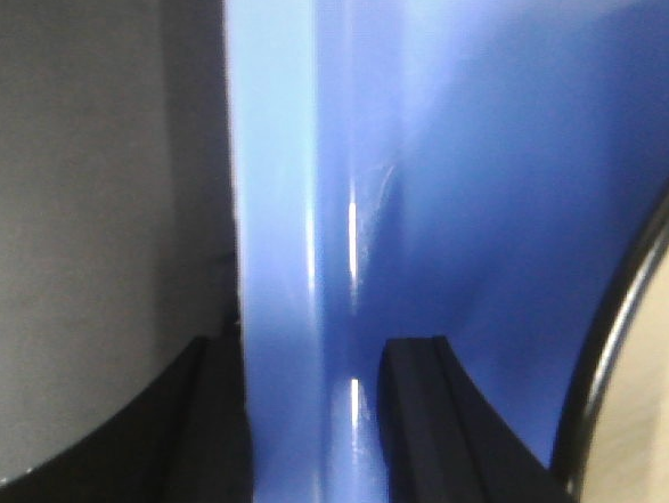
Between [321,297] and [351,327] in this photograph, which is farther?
[351,327]

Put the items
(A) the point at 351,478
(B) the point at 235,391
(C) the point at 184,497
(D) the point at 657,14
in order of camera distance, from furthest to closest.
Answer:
(A) the point at 351,478 → (D) the point at 657,14 → (B) the point at 235,391 → (C) the point at 184,497

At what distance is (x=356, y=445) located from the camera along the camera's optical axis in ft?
0.49

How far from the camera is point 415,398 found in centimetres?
8.9

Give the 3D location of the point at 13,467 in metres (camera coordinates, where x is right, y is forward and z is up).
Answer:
(-0.084, 0.150, -0.056)

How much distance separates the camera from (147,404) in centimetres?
8.5

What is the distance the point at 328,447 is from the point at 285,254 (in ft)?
0.12

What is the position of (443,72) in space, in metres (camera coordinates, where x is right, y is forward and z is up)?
(0.023, 0.120, 0.038)

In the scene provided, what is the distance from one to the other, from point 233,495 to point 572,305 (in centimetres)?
9.9

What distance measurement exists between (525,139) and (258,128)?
0.231 ft

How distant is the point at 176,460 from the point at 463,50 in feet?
0.32

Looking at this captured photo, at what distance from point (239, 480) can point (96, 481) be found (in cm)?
2.2

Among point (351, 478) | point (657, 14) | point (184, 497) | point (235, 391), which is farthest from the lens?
point (351, 478)

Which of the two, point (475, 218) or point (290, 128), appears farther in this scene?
point (475, 218)

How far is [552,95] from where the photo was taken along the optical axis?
13.5cm

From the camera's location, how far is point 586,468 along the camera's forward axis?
0.326ft

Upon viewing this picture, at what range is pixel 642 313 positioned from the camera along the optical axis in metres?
0.10

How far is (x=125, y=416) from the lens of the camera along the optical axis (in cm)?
8.2

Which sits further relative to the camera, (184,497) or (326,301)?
(326,301)

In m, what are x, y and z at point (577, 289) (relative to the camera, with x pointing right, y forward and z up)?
(0.060, 0.142, -0.009)

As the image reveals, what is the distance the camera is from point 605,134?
13.8 centimetres

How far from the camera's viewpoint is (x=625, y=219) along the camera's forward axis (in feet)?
0.45
